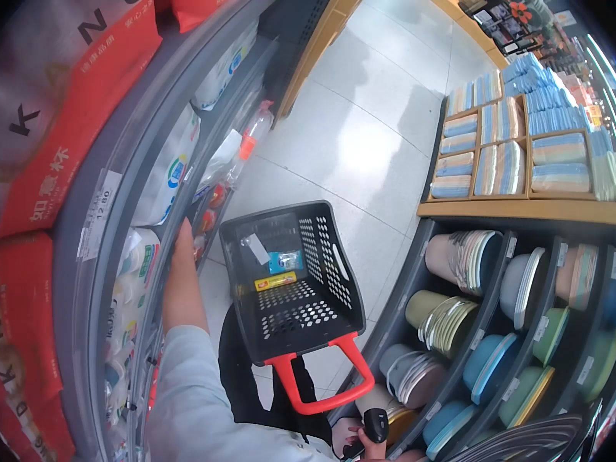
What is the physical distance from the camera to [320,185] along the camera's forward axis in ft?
4.426

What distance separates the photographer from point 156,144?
21.8 cm

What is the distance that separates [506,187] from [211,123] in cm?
124.6

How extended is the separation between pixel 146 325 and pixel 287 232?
33.04 inches

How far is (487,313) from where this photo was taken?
2.704ft

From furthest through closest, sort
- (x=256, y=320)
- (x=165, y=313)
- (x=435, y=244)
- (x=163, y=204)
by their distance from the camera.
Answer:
(x=435, y=244), (x=256, y=320), (x=163, y=204), (x=165, y=313)

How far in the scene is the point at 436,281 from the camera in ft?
4.237

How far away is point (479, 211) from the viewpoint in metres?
1.006

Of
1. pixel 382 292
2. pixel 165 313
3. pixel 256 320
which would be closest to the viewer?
pixel 165 313

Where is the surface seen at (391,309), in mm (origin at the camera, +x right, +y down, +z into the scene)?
(543, 501, 1419)

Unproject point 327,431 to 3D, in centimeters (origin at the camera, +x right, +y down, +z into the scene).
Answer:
(6.7, 60.7, 53.4)

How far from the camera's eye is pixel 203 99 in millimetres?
438

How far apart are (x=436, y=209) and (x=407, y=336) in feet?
2.718

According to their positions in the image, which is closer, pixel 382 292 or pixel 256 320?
pixel 256 320

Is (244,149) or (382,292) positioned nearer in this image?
(244,149)

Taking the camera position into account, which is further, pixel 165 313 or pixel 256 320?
pixel 256 320

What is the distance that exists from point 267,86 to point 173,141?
2.149ft

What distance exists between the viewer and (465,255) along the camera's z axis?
40.62 inches

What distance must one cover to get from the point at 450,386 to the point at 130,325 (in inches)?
50.19

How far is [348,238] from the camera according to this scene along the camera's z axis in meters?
1.403

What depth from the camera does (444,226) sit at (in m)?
1.295

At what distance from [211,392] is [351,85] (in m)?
1.673

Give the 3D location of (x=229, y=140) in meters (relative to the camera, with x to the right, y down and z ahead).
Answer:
(-0.179, -0.212, 0.505)
